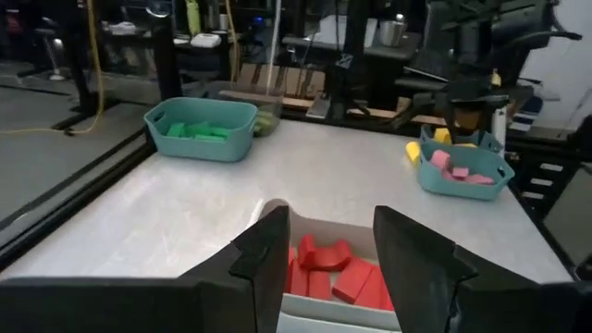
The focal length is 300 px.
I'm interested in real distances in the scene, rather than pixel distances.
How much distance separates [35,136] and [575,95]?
4.832 m

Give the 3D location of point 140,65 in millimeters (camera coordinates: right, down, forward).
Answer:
(-1793, -1180, 3358)

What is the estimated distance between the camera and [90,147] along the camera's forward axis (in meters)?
2.586

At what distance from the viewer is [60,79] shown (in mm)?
3584

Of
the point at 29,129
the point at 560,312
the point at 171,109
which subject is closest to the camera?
the point at 560,312

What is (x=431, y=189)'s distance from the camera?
56.9 centimetres

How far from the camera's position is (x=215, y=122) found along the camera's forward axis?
2.302ft

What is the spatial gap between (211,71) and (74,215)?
229.6 cm

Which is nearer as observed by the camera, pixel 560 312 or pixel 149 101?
pixel 560 312

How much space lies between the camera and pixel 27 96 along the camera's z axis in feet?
11.277

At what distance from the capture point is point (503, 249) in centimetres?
45.9

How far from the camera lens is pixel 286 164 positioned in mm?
636

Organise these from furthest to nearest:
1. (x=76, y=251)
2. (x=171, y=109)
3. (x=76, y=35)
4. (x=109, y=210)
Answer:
1. (x=76, y=35)
2. (x=171, y=109)
3. (x=109, y=210)
4. (x=76, y=251)

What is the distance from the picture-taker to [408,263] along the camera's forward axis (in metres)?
0.078

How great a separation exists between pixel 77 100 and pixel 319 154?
12.804 ft

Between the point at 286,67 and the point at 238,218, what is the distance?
36.93 inches

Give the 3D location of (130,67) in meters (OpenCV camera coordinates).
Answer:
(-1.913, -1.158, 3.385)

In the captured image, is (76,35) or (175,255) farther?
(76,35)

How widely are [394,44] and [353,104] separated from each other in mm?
488

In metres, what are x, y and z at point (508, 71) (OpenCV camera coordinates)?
(0.457, -0.214, 0.646)

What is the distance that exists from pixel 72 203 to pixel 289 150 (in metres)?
0.411

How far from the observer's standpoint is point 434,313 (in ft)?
0.217

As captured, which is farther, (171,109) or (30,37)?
(30,37)
